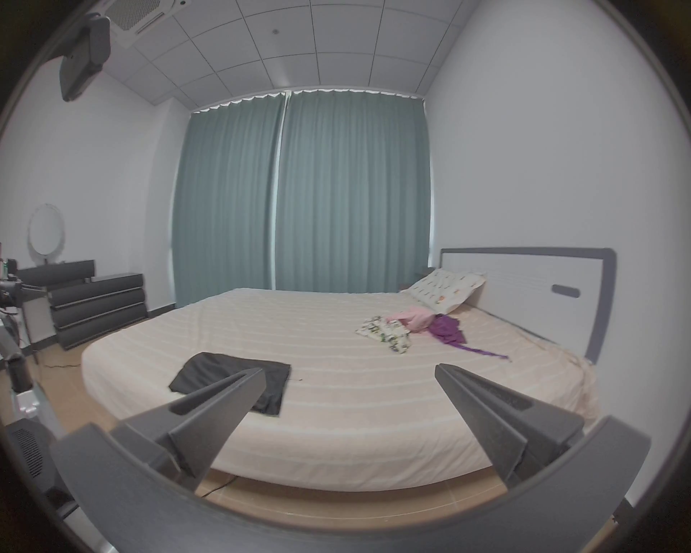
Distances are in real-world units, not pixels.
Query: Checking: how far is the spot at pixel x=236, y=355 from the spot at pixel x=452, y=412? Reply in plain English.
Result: About 0.691 m, straight-line.
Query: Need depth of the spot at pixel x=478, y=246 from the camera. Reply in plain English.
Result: Estimated at 1.178 m.
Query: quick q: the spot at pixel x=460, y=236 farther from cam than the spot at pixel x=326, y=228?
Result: No.
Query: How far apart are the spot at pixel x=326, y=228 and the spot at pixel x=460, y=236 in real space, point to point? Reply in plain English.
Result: Best guess: 1.323 m.
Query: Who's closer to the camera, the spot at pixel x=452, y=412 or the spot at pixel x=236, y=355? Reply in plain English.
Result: Pretty sure it's the spot at pixel x=452, y=412.
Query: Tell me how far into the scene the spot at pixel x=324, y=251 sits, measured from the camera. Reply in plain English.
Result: Estimated at 2.010 m.
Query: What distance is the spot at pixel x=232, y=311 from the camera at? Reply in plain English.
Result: The camera is 1.036 m from the spot at pixel x=232, y=311.
